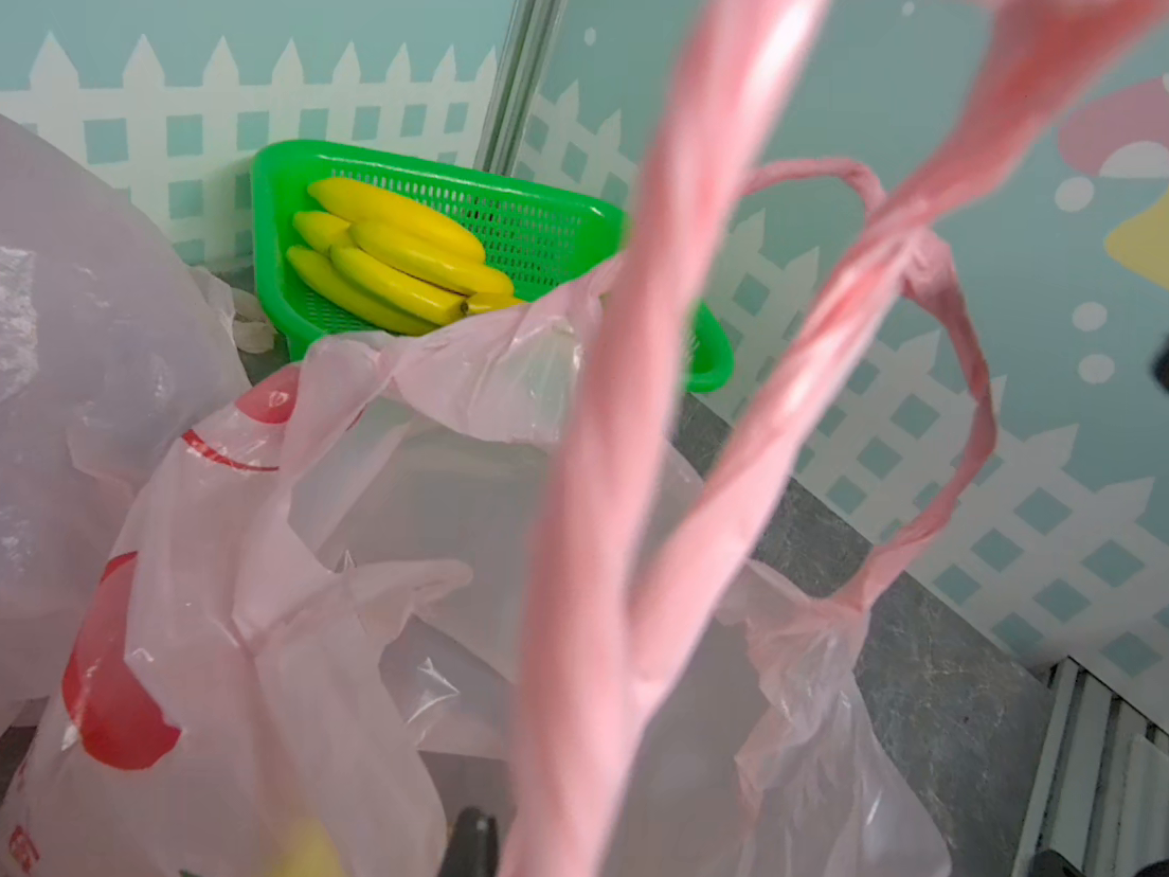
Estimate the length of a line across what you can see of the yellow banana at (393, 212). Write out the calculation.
True span ~ 14.7 cm
Endpoints: (311, 186), (480, 241)
Span in the image = sqrt((480 - 311)**2 + (241 - 186)**2) = 178 px
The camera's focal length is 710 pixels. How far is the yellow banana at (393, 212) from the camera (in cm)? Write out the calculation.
Depth = focal length * true span / span in the image = 710 * 14.7 / 178 = 58.6 cm
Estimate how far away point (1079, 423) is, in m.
0.555
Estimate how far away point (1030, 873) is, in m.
0.454
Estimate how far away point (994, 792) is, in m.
0.493
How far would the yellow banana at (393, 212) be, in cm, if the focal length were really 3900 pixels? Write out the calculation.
Depth = focal length * true span / span in the image = 3900 * 14.7 / 178 = 322.1 cm
